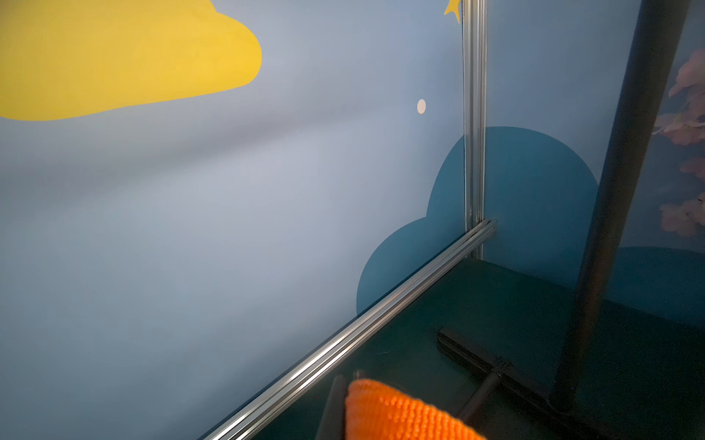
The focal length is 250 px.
depth check: the spot at pixel column 173, row 371 vs the spot at pixel column 511, row 136, which is farther
Answer:
spot at pixel column 511, row 136
Is the spot at pixel column 328, row 410 in front of the spot at pixel column 75, row 176, as seen from the camera? (yes/no)
Answer:
Yes.
If I'm looking through this camera, how far away is the spot at pixel column 214, row 388 (cm)? Digits only.
Answer:
37.2
Would you say the spot at pixel column 462, row 14 or the spot at pixel column 267, row 201 is farther from the camera?
Answer:
spot at pixel column 462, row 14
How far apart are the spot at pixel column 214, row 388 and the spot at pixel column 267, row 201 in real space, point to point (cm)? Digits only.
Answer:
27.5
